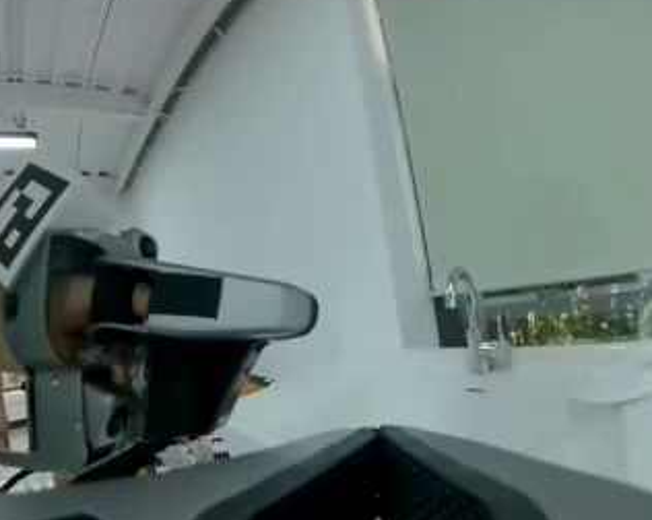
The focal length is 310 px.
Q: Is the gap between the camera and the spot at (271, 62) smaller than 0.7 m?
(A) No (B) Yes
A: (A) No
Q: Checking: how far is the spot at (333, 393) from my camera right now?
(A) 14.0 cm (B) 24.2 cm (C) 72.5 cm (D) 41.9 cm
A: (C) 72.5 cm
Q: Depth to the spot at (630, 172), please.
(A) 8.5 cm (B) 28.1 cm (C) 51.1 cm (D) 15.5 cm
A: (C) 51.1 cm
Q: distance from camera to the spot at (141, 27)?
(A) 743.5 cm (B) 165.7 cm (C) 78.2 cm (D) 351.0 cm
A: (B) 165.7 cm
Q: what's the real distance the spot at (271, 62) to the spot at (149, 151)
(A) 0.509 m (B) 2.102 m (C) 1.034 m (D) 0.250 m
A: (B) 2.102 m
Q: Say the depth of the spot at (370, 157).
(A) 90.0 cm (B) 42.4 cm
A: (A) 90.0 cm
